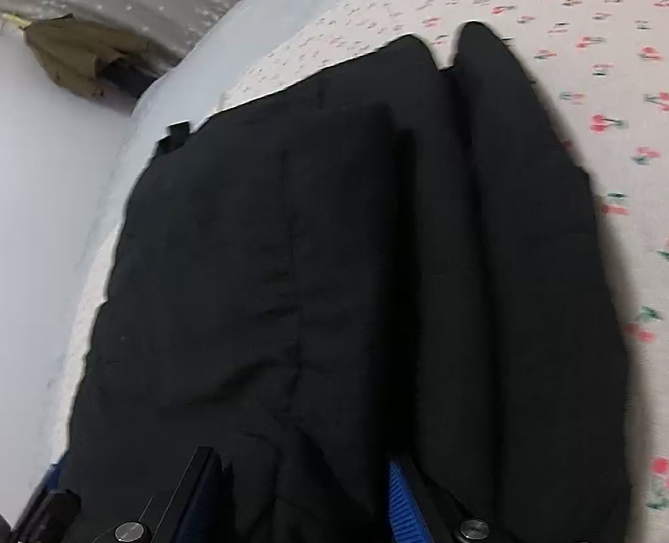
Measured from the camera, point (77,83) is 155.9 centimetres away.
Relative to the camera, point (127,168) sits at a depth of 96.4 centimetres.
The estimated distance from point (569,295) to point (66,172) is 196.0 centimetres.
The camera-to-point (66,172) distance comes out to 148.6 centimetres.
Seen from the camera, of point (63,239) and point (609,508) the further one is point (63,239).
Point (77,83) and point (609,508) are 229.9 centimetres apart.
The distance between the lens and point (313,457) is 10.7 centimetres.
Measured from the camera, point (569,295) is 11.2 centimetres away.
